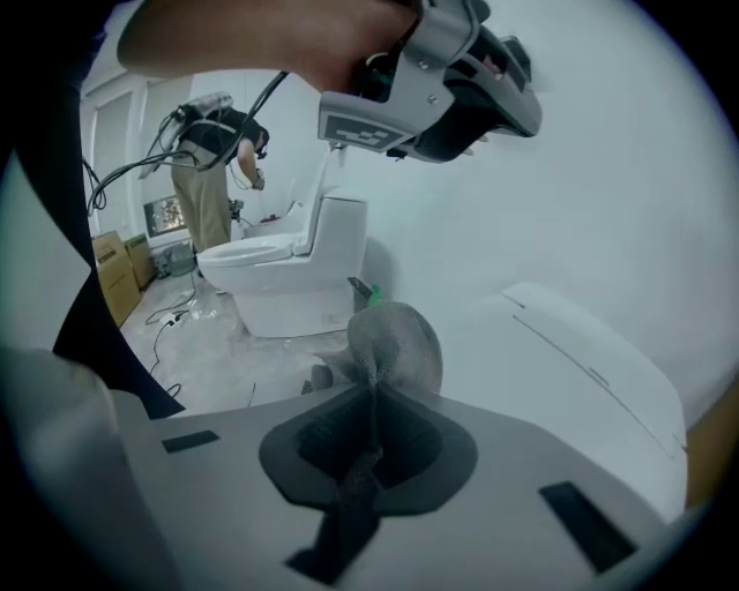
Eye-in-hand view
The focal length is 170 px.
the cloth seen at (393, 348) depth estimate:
12.0 cm
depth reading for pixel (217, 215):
88.8 cm
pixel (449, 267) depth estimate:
58.7 cm
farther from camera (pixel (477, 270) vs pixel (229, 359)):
Pixel (229, 359)
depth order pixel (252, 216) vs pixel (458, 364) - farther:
Pixel (252, 216)
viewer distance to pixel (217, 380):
57.2 cm
